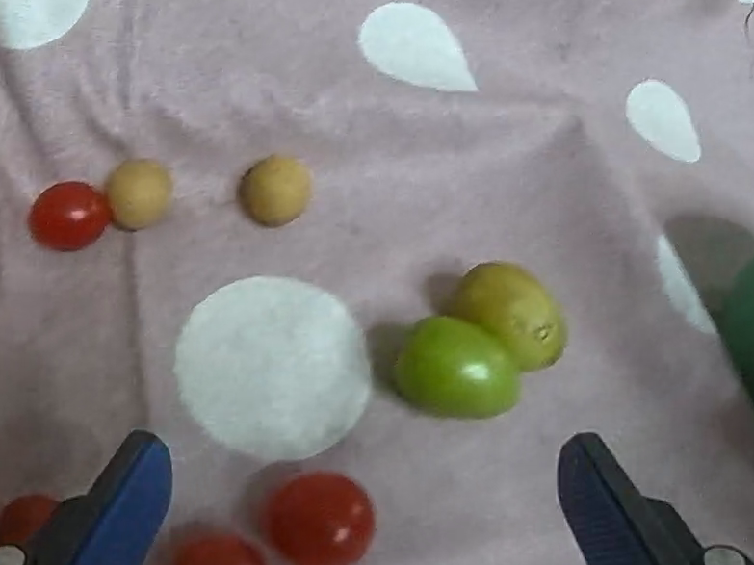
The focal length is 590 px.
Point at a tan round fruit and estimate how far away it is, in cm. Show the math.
Pixel: (275, 188)
Edge pixels: (245, 211), (307, 170)
Span in the image = √((307 − 245)² + (211 − 170)²) = 74 px
Actual span ≈ 2.9 cm
Depth = focal length × actual span / span in the image = 590 × 2.9 / 74 = 23.1 cm
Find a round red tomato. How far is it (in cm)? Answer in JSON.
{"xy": [319, 519], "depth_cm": 15.3}
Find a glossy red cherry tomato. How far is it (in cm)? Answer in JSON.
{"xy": [67, 218], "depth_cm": 19.4}
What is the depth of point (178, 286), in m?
0.210
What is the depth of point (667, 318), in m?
0.227
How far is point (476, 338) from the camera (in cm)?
19.5
